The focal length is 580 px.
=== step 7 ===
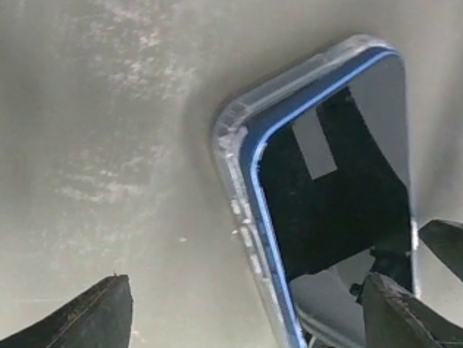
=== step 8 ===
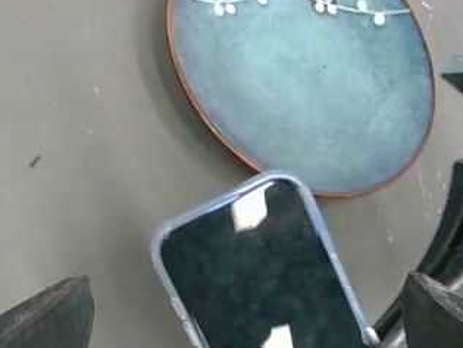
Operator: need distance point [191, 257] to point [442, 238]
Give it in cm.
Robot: 12.9 cm
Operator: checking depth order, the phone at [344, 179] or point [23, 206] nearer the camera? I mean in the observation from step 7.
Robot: Point [23, 206]
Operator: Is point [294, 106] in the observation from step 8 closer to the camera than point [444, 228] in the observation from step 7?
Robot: Nope
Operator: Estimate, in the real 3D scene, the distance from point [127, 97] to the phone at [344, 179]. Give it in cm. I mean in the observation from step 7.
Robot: 8.3 cm
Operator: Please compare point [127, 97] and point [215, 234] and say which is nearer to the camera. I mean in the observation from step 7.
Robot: Point [127, 97]
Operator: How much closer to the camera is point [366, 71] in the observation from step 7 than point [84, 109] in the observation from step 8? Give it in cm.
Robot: 15.3 cm
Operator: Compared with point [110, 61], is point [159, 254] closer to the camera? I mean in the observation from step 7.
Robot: Nope
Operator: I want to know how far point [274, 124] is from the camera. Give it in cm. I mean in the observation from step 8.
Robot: 38.2 cm
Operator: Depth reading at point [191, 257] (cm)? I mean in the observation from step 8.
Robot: 24.6 cm
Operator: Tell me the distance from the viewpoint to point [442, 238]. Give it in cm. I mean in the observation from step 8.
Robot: 28.5 cm
